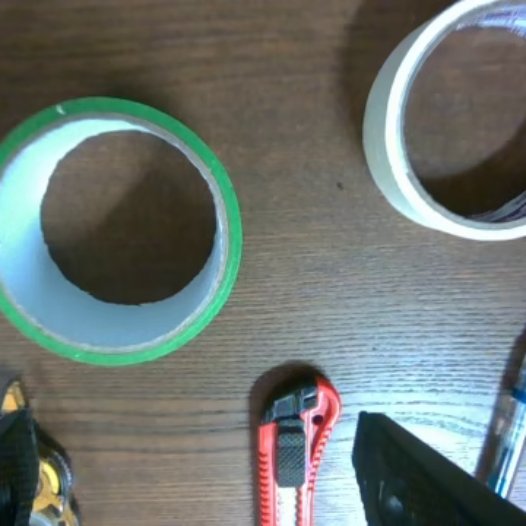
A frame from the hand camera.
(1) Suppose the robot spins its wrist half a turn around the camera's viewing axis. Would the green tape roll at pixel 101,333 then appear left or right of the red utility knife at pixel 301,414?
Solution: Right
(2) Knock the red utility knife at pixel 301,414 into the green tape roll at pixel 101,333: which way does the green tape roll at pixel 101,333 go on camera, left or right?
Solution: Left
